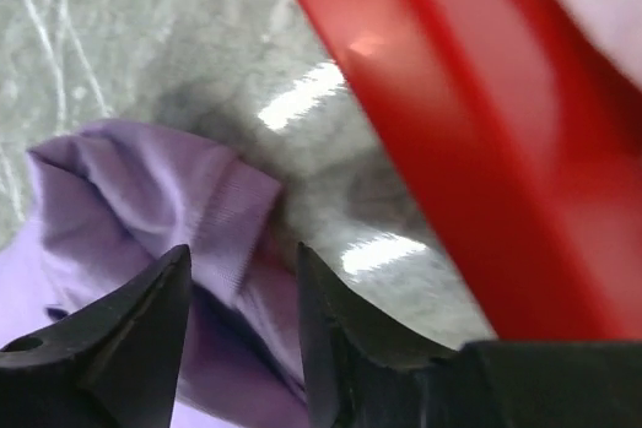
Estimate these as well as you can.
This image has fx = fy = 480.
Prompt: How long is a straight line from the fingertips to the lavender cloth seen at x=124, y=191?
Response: 1.7 inches in a straight line.

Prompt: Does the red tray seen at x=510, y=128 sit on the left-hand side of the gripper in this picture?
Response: Nope.

